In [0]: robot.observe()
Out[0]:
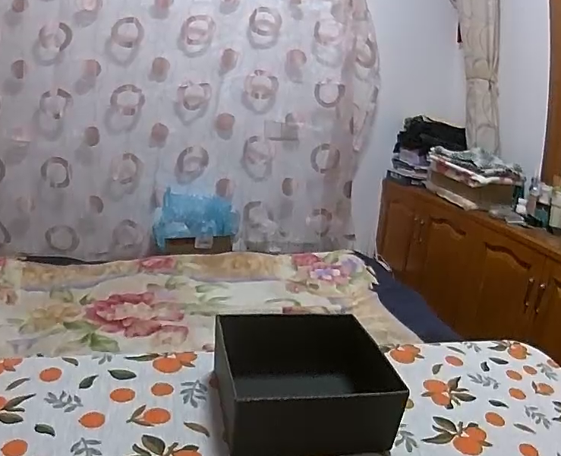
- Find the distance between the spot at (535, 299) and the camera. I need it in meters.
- Around 1.5 m.
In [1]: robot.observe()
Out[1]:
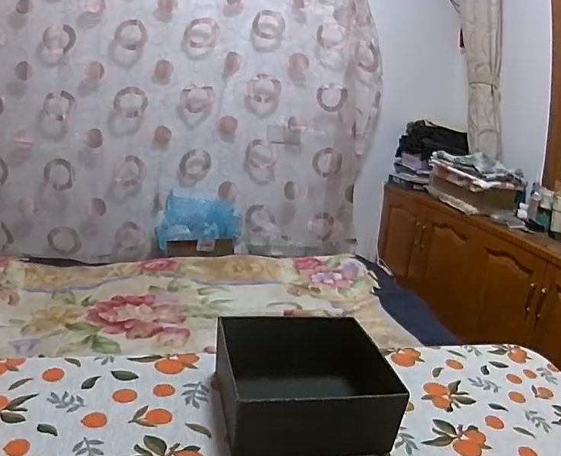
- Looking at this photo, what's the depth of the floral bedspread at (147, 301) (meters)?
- Around 1.3 m.
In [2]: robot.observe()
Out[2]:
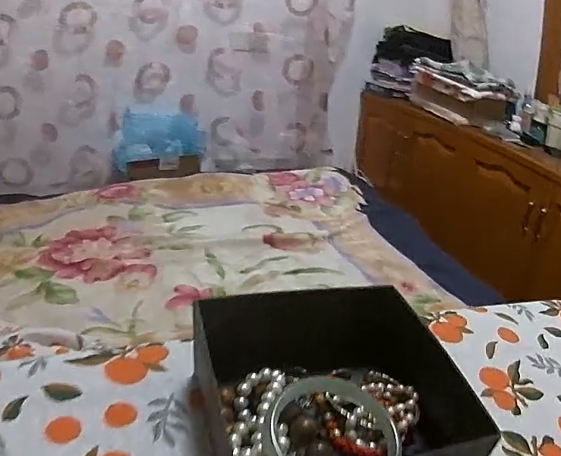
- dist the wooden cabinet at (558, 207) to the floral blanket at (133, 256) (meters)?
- Around 1.2 m.
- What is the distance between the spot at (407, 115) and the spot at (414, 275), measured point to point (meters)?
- Around 1.2 m.
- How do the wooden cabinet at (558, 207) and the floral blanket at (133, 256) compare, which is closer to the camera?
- The floral blanket.
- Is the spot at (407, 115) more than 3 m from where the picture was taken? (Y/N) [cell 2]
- N.
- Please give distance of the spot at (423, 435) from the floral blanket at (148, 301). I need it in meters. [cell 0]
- Around 1.0 m.
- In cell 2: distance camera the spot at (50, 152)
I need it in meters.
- Around 1.8 m.
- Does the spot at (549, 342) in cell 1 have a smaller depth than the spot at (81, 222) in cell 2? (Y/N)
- N.
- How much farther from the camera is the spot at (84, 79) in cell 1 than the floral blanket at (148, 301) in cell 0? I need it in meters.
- 0.7 m.
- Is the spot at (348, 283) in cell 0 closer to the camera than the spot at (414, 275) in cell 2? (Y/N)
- N.
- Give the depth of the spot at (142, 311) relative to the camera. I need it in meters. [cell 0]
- Around 1.2 m.
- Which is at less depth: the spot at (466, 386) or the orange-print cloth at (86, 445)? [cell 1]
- The orange-print cloth at (86, 445).
